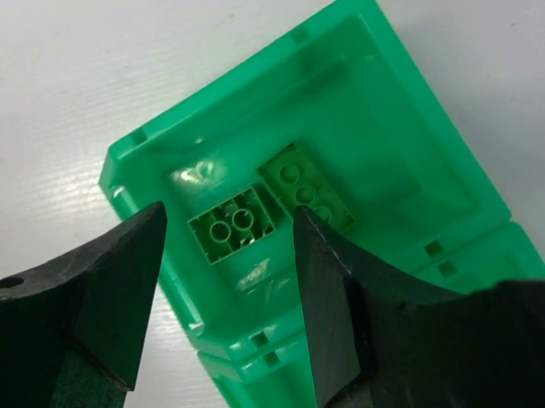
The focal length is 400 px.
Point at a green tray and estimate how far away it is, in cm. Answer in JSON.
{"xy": [328, 121], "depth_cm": 24.2}
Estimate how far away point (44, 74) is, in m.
0.275
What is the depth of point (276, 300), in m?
0.218
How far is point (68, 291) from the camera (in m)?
0.073
